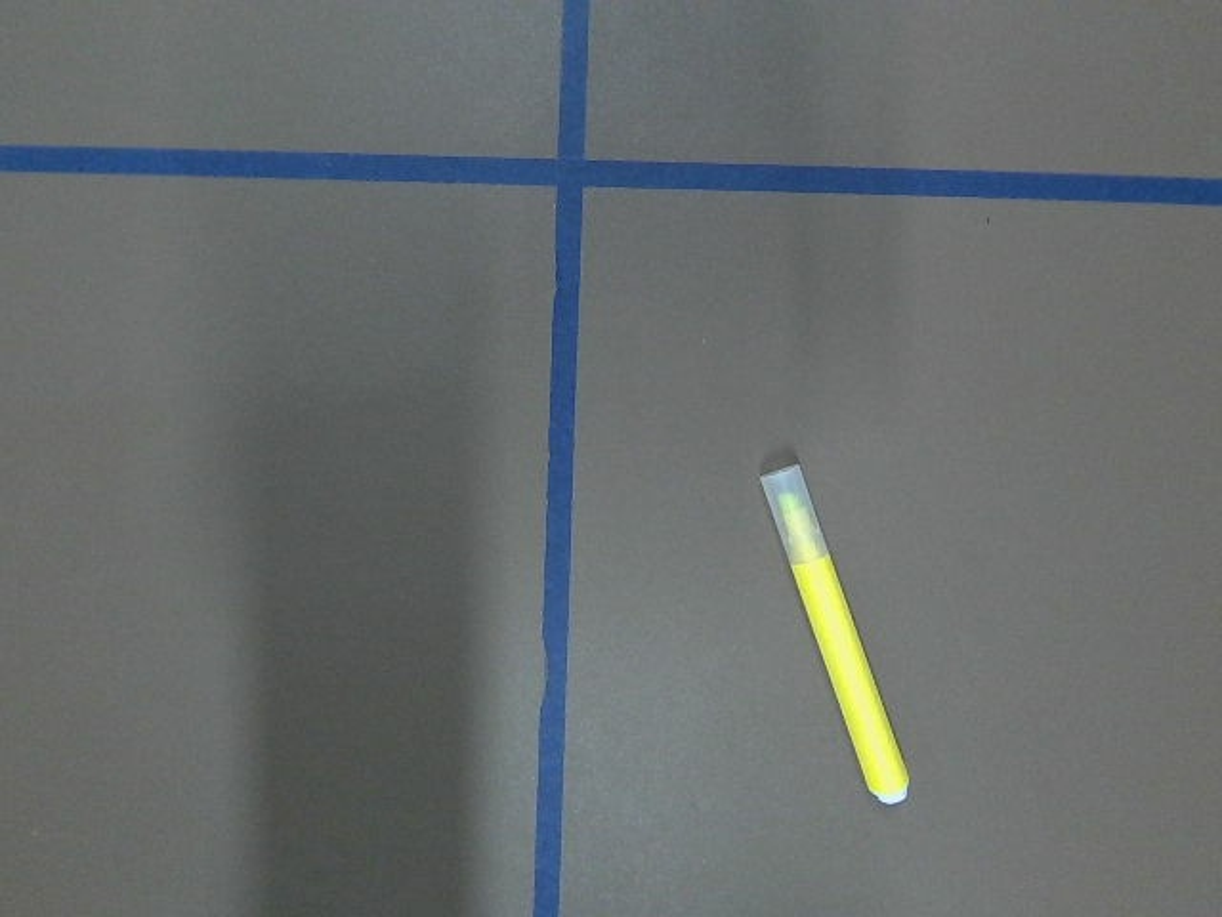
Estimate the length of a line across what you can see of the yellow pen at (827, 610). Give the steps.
Real size ~ 13.6 cm
Edge pixels: (779, 471), (895, 803)
Apparent size = sqrt((895 - 779)**2 + (803 - 471)**2) = 352 px
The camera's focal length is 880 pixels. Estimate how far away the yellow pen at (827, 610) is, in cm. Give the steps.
Depth = focal length * real size / apparent size = 880 * 13.6 / 352 = 34.0 cm
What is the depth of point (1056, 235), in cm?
33.6
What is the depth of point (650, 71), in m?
0.334
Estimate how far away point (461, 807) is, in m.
0.348
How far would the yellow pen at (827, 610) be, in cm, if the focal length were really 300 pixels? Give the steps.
Depth = focal length * real size / apparent size = 300 * 13.6 / 352 = 11.6 cm
